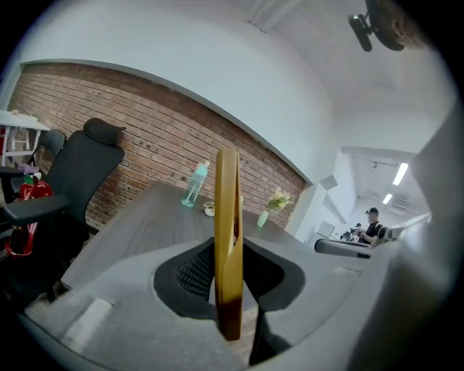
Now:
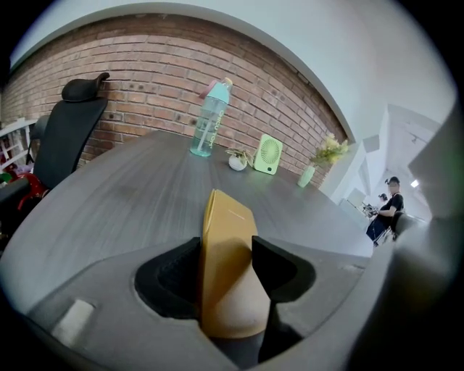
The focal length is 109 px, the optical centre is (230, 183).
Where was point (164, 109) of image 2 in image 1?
[163, 166]
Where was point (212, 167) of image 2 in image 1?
[194, 214]
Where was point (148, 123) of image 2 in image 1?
[149, 174]
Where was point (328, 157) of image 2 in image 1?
[277, 204]
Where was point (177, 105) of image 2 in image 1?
[173, 165]
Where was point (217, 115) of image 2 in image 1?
[199, 183]
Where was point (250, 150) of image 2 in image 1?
hidden
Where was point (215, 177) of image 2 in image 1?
[196, 220]
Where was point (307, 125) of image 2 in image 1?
[267, 179]
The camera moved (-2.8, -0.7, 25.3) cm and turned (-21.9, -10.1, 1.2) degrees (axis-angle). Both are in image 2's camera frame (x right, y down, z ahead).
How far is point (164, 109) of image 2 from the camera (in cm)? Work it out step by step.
Match in image 1: (163, 166)
Lens distortion: too large to triangulate
Depth by eye ≈ 45.6 cm
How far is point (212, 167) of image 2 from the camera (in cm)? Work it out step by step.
Match in image 1: (194, 214)
Lens distortion: small
Corrected for the turn = (194, 214) rotated by (21.9, 10.1, -1.2) degrees = (216, 172)
Disparity in y = 172 - 167 = 5 px, too small to triangulate
Depth by eye ≈ 32.5 cm
